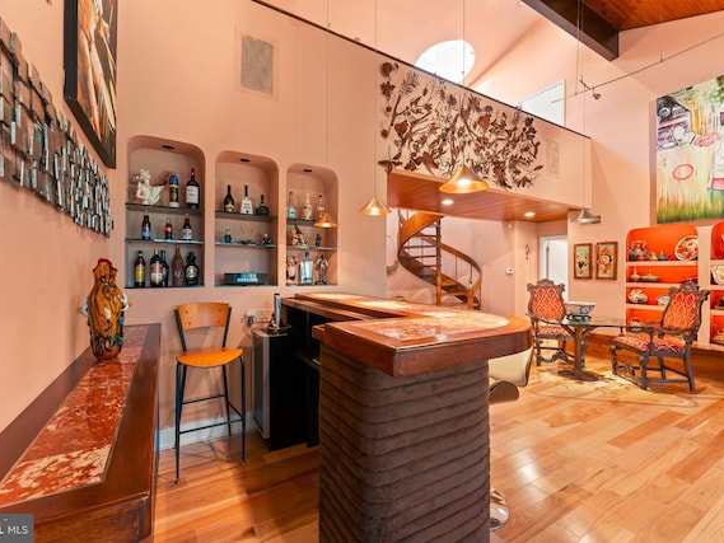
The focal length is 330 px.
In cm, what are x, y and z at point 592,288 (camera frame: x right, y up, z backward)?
(431, -31, -642)

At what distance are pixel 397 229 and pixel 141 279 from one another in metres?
6.88

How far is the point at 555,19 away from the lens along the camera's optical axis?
5.13m

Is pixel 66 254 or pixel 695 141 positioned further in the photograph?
pixel 695 141

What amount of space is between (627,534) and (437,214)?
18.4 feet

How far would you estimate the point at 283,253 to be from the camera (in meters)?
3.30

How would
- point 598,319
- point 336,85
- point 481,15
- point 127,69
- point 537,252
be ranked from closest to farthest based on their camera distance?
point 127,69 < point 336,85 < point 598,319 < point 481,15 < point 537,252

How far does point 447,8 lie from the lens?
6.07 meters

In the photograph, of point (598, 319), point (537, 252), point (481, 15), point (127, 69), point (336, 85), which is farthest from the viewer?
point (537, 252)

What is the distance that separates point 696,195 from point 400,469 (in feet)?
21.2

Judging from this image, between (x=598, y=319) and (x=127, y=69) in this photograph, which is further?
(x=598, y=319)

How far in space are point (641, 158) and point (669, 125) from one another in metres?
0.55

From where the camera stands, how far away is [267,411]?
276 cm

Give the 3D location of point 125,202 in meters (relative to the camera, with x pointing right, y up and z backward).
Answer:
(-1.88, 0.55, -2.60)

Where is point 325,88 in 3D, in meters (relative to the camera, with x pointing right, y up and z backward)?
(-0.40, 1.93, -3.52)

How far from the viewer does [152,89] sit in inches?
106

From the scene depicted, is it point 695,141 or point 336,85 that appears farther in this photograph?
point 695,141

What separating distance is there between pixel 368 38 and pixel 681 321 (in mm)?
6444

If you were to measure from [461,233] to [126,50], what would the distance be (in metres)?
8.38

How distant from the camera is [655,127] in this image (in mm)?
5568

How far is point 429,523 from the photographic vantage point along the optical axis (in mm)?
1303

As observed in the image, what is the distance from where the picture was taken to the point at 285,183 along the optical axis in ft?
10.9

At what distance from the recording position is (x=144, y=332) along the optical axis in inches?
88.7
